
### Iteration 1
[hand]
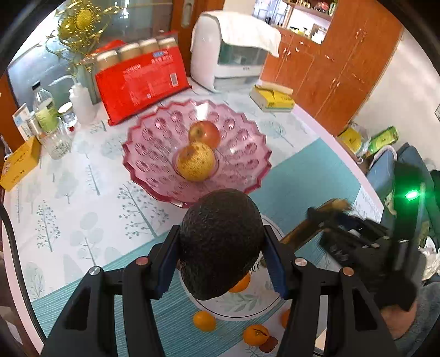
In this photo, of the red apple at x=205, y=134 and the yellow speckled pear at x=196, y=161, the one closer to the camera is the yellow speckled pear.
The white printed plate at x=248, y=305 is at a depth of 8.8 in.
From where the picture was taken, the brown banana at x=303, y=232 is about 7.2 in away.
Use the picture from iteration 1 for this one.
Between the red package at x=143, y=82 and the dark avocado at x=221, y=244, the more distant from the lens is the red package.
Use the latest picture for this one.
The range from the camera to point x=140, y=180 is 9.1 in.

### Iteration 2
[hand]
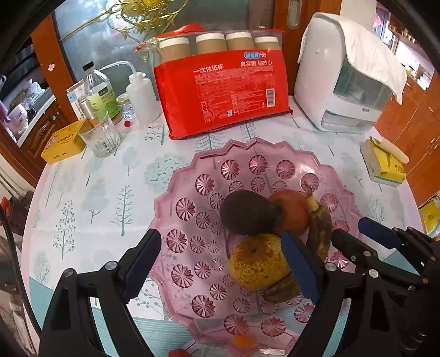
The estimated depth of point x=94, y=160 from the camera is 12.5 in.

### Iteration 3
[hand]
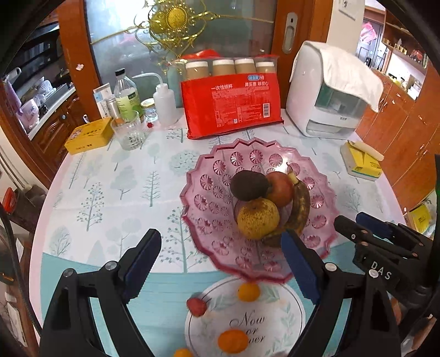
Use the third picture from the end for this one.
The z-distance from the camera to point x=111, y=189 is 11.2 in.
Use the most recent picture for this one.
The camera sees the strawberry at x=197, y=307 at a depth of 7.9 in.

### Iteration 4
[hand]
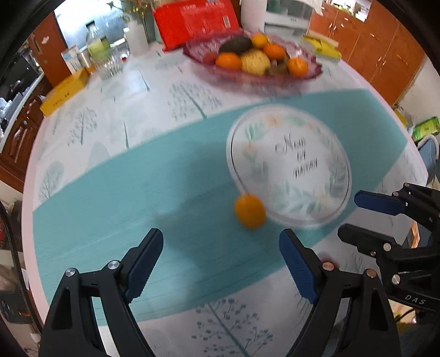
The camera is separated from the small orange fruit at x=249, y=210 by 6.5 in.
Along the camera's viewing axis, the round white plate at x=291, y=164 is 8.4 in out.
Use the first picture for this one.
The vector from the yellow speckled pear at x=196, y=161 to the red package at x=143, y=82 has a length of 11.5 in.

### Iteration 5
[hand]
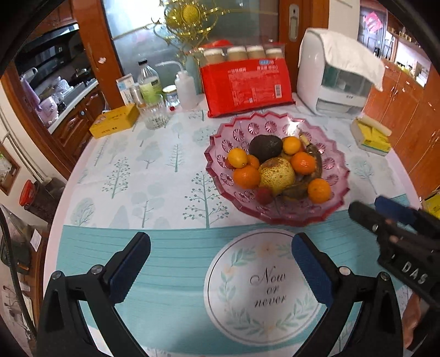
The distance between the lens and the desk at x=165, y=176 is 14.3 in.
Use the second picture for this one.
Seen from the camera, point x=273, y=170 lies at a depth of 9.7 in.
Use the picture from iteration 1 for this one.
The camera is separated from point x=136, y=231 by 10.1 in.
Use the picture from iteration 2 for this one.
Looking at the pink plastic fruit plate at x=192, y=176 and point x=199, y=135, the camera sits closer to the pink plastic fruit plate at x=192, y=176.
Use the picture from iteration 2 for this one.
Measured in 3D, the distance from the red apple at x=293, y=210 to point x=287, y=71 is 15.9 in.
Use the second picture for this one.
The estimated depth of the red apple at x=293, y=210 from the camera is 7.4 in.
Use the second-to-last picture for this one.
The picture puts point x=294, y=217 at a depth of 7.4 in.
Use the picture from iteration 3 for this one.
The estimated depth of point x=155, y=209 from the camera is 12.6 in.
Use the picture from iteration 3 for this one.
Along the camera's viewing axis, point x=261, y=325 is 7.9 in out.
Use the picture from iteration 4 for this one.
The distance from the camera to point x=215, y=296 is 6.1 in.
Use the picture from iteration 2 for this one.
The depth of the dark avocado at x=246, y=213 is 7.1 in.
